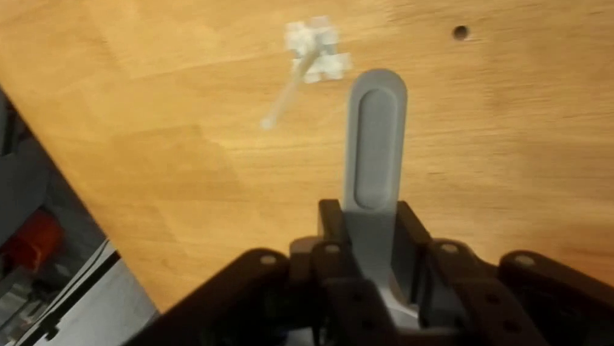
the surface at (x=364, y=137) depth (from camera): 14.6 cm
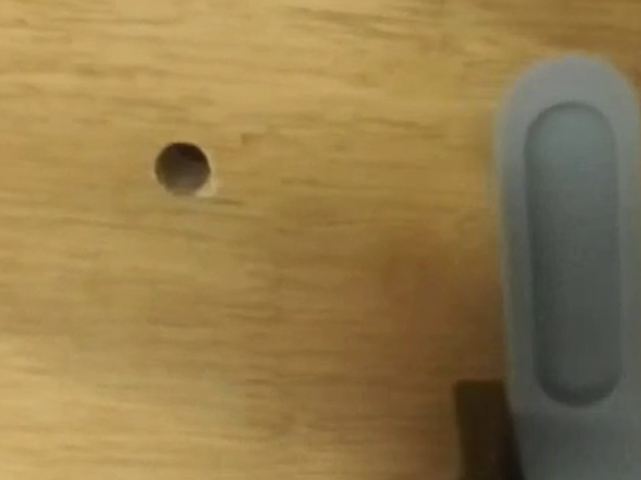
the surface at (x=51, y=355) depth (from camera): 21.7 cm
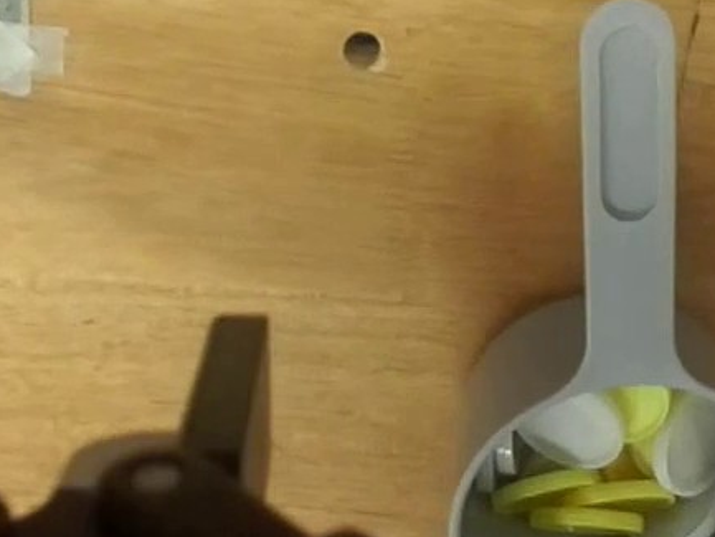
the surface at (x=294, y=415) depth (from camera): 35.1 cm
